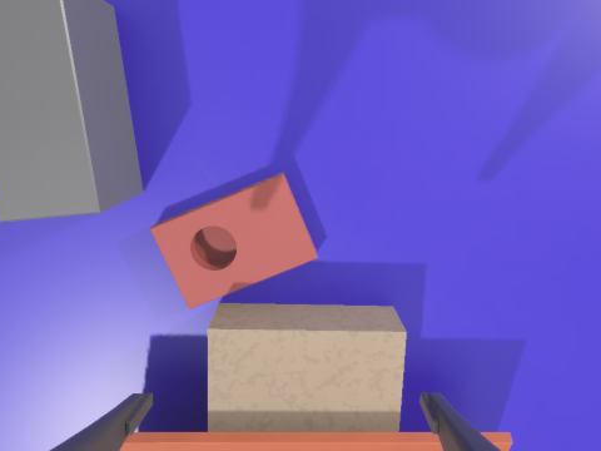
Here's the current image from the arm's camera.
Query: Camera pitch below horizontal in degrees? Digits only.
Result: 78
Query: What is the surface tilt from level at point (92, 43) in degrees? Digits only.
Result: 90
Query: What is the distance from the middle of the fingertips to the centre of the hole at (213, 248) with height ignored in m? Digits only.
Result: 0.045
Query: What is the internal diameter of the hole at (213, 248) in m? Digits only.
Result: 0.020
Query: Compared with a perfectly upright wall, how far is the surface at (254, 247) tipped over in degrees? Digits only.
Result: 90
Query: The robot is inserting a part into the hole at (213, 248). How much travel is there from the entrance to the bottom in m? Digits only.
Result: 0.009
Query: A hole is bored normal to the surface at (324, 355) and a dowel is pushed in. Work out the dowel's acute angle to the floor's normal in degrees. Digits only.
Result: 0
